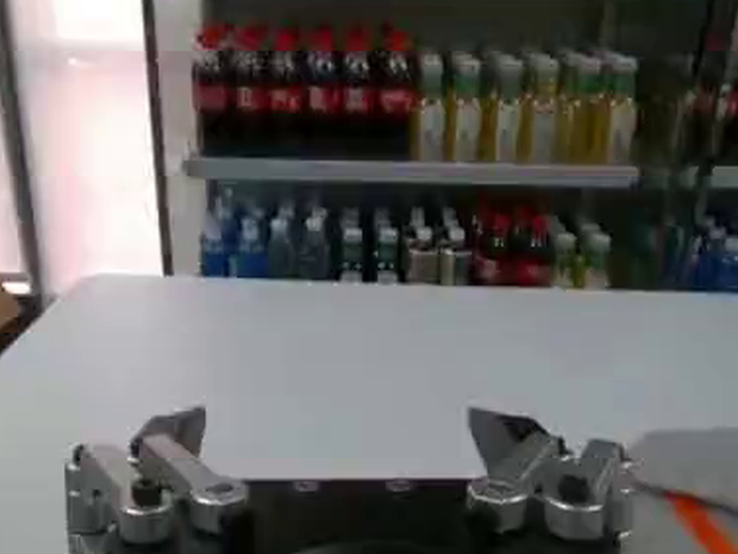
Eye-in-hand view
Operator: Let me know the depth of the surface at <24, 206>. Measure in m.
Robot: 1.889 metres.
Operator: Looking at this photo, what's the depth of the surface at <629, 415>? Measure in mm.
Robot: 409 millimetres.
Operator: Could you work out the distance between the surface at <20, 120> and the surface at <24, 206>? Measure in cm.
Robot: 26.3 centimetres.
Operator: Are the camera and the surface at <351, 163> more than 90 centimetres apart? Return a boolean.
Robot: True
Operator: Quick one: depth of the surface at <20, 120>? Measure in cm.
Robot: 180.7 centimetres.
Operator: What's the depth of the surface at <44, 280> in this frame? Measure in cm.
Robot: 202.5 centimetres.
